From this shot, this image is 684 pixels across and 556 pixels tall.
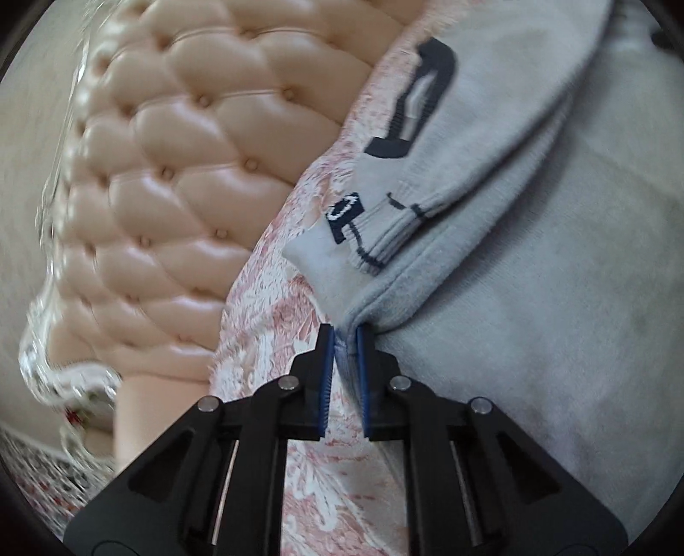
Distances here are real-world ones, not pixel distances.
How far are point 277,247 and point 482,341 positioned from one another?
0.832 ft

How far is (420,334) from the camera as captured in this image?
10.4 centimetres

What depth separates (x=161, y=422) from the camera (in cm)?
36.5

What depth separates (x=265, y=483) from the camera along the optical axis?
4.3 centimetres

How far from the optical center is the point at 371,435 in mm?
68

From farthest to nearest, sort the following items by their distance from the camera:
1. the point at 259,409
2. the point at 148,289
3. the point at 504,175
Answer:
the point at 148,289 > the point at 504,175 > the point at 259,409

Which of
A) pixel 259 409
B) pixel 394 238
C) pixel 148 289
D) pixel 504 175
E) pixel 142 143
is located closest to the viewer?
pixel 259 409

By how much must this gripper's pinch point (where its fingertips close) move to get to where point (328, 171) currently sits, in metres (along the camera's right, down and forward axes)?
(-0.019, -0.146, 0.150)

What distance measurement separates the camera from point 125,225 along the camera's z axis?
324 millimetres

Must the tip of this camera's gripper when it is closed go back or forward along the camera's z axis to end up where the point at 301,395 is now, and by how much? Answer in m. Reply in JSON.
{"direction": "back", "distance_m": 0.052}

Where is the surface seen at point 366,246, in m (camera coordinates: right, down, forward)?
(0.010, -0.012, 0.129)

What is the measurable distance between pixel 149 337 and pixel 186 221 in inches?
10.22

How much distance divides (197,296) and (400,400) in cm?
45.7

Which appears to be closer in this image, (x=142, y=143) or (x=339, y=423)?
(x=339, y=423)

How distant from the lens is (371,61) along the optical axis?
34.9 cm

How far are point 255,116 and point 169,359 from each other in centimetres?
49.3

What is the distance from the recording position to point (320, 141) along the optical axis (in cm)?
38.9

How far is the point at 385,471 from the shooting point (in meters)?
0.090

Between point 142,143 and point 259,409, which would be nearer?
point 259,409

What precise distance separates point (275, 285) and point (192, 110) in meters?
0.307

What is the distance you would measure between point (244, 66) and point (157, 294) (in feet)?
1.361

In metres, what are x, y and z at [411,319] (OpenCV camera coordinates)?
(0.029, 0.021, 0.111)

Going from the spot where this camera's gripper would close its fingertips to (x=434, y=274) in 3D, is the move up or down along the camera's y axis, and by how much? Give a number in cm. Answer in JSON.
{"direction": "up", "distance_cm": 3.3}

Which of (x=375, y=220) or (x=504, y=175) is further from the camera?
(x=375, y=220)

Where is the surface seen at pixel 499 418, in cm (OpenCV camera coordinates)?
(4.7, 4.5, 6.1)

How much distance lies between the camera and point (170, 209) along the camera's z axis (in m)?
0.346

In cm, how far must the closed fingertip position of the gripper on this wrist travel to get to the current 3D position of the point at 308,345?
4.8
